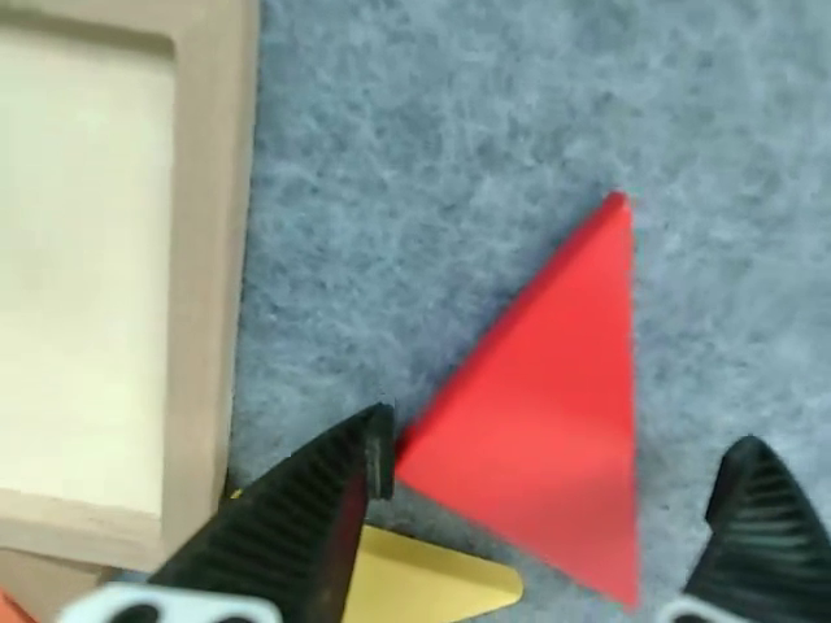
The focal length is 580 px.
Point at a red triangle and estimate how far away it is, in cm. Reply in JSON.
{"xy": [547, 403], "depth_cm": 10.8}
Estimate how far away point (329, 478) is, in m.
0.10
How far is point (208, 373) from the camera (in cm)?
10.9
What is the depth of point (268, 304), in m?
0.11
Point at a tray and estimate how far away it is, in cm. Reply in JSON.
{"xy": [214, 260], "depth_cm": 10.0}
